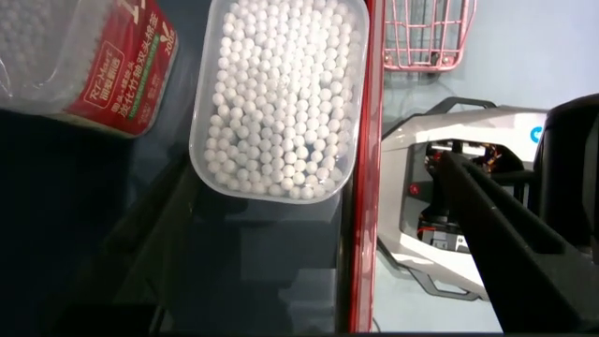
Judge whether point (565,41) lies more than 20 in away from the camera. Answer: yes
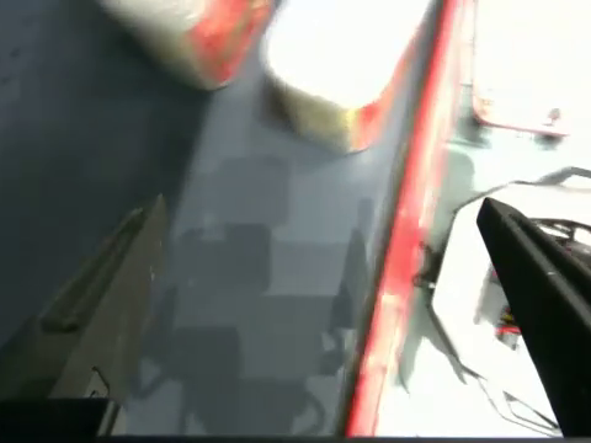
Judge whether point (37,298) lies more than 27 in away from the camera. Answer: no
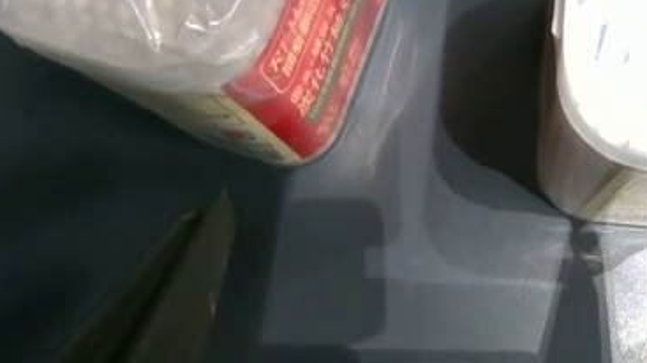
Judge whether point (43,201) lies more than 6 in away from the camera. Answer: yes
